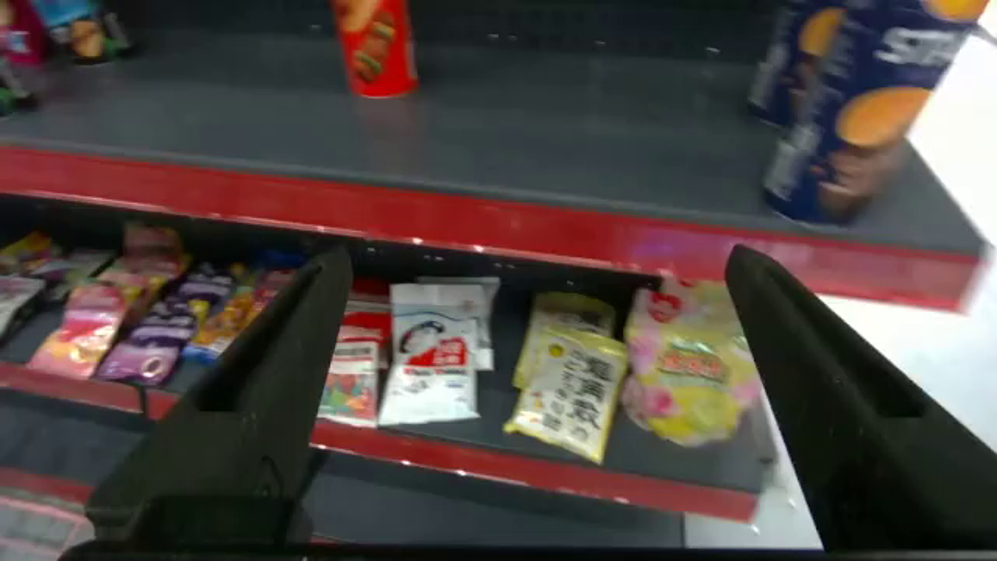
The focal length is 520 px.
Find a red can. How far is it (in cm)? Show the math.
Location: (374, 44)
Opposite edges: (344, 50), (411, 44)
Apparent size = sqrt((411 - 344)^2 + (50 - 44)^2) = 67 px
Physical size ≈ 6.2 cm
Depth = focal length * physical size / apparent size = 520 * 6.2 / 67 = 48.1 cm
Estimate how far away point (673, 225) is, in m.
0.36
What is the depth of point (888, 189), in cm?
37.2
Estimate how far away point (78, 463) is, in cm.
112.5
